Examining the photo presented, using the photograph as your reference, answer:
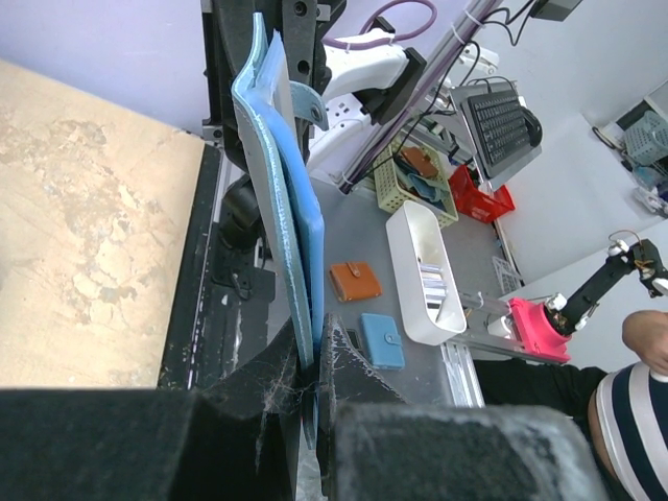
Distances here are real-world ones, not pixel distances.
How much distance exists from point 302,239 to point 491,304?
1.013 metres

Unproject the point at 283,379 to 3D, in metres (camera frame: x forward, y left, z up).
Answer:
(0.087, 0.012, -0.027)

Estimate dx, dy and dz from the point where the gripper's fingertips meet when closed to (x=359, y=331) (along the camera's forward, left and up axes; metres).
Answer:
(0.614, -0.046, -0.120)

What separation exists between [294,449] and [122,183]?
2.347ft

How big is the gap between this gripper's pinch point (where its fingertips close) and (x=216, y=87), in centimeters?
19.4

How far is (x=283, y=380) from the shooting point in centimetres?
8.6

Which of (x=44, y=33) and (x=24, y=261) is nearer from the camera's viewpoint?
(x=24, y=261)

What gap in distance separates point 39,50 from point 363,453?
3.156 feet

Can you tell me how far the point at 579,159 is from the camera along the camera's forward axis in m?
2.742

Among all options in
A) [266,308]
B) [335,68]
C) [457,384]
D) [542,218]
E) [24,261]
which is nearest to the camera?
[335,68]

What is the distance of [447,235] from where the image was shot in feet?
8.993

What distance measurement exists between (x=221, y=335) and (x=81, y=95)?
1.729 feet

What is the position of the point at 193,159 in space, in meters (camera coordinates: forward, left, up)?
(0.805, 0.290, 0.189)

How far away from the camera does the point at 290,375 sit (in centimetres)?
8.7

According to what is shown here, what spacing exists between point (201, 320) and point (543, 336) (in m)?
0.810

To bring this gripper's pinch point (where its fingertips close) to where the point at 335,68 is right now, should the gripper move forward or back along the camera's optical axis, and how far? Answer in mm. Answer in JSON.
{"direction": "forward", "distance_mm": 299}

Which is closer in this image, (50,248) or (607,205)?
(50,248)

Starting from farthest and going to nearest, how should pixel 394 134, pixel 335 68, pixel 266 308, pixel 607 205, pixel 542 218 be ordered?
pixel 542 218
pixel 607 205
pixel 394 134
pixel 266 308
pixel 335 68

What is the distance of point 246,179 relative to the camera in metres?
0.630

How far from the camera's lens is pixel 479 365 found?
0.965m

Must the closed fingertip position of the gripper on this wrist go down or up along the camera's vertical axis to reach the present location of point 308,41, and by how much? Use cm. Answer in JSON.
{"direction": "up", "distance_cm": 15.5}

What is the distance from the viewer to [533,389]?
3.271ft

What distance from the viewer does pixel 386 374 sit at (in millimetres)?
739

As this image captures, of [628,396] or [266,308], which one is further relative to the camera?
[628,396]

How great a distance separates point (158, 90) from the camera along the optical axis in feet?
2.632

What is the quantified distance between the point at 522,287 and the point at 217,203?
253.7 centimetres

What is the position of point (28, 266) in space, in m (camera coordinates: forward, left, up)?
(0.530, 0.410, -0.017)
